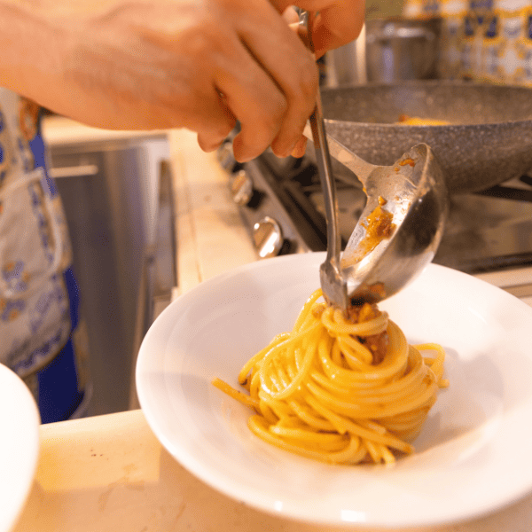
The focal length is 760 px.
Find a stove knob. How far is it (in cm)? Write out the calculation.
Location: (268, 238)
Endpoints: (265, 216), (269, 256)
Size in the image = sqrt((269 - 265)^2 + (256 - 216)^2) = 40 px
True size: about 3.5 cm
Depth = focal length * true size / size in the image = 760 * 3.5 / 40 = 66.5 cm
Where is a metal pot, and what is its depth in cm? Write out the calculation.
Location: (387, 53)
Endpoints: (325, 70), (439, 38)
Size in the image = sqrt((439 - 325)^2 + (70 - 38)^2) = 118 px
True size: about 17.5 cm
Depth = focal length * true size / size in the image = 760 * 17.5 / 118 = 112.7 cm
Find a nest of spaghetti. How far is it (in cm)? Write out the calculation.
Location: (341, 387)
Endpoints: (215, 385), (446, 383)
Size in the image = sqrt((446 - 215)^2 + (385 - 383)^2) = 231 px
True size: about 14.4 cm
Depth = focal length * true size / size in the image = 760 * 14.4 / 231 = 47.4 cm
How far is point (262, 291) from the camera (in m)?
0.54
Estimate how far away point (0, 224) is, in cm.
81.1
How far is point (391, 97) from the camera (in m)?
0.88
